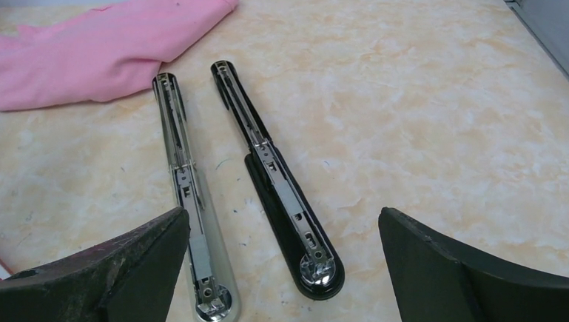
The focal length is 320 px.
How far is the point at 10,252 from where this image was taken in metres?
0.288

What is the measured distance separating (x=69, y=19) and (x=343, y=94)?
0.405m

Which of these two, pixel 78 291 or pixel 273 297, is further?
pixel 273 297

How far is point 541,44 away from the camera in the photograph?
1.407 feet

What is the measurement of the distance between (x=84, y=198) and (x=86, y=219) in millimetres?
25

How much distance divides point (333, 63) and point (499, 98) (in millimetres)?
204

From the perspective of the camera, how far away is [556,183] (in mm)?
300

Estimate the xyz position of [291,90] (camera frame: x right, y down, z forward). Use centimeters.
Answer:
(1.0, -8.6, 39.4)

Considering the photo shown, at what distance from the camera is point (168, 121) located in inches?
13.27

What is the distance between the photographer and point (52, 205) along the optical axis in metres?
0.314

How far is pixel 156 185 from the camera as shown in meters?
0.322

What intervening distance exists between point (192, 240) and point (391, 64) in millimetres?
326

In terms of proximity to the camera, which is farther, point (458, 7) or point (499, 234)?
point (458, 7)

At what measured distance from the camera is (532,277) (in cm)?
6.6

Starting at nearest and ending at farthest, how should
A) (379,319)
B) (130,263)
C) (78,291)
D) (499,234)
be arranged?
1. (78,291)
2. (130,263)
3. (379,319)
4. (499,234)

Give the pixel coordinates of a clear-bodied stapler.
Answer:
[195,234]

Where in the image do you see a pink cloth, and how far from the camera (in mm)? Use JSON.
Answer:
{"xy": [99, 49], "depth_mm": 386}

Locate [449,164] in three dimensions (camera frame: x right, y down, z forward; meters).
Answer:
(0.168, 0.004, 0.319)

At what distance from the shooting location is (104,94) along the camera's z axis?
0.382m
